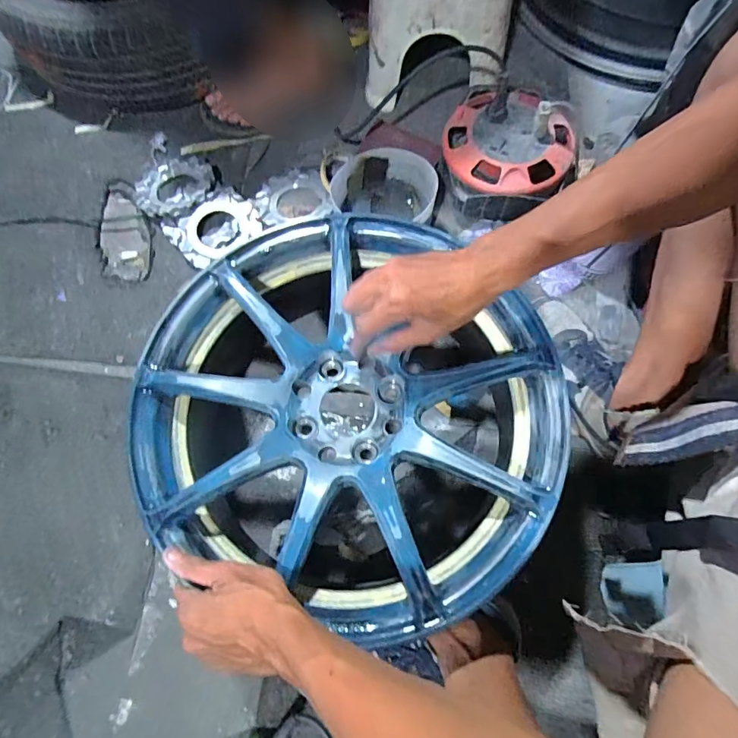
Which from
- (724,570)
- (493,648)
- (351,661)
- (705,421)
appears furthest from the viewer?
(493,648)

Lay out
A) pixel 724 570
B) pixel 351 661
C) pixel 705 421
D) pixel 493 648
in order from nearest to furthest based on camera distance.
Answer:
pixel 351 661, pixel 724 570, pixel 705 421, pixel 493 648

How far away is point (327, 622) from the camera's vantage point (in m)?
0.410

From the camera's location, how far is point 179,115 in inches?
32.86

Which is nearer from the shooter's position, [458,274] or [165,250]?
[458,274]

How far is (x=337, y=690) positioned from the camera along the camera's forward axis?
0.907 ft

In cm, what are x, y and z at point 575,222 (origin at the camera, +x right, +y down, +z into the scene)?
(16.3, -11.6, 36.2)

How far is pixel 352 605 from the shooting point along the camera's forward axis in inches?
17.09

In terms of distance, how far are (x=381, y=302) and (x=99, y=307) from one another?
21.48 inches

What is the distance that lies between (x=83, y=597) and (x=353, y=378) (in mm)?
464

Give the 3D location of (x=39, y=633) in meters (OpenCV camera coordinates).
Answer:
(-0.418, 0.335, 0.579)

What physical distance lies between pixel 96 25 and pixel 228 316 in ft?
1.775

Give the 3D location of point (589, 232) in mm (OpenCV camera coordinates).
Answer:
(174, -107, 360)

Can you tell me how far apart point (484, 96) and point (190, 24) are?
460 millimetres

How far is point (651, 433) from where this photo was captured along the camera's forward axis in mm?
465

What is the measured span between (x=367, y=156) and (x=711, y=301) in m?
0.492

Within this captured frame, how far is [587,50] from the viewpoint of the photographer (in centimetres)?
82.8

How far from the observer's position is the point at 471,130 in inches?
28.20

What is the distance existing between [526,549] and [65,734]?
1.936ft

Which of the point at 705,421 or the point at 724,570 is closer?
the point at 724,570

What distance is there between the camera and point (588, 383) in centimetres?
58.2

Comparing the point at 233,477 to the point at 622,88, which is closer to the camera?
the point at 233,477

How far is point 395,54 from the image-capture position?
74.4 centimetres
